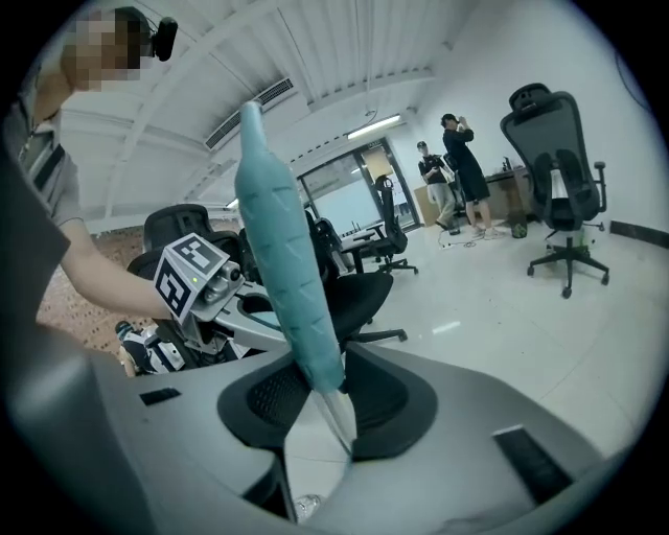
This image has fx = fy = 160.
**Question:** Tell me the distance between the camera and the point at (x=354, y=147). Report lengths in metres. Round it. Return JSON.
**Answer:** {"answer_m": 3.6}

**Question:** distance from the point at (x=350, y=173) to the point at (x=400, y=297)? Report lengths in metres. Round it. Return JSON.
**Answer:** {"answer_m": 3.8}

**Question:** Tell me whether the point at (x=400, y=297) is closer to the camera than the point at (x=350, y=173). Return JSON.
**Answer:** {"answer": true}

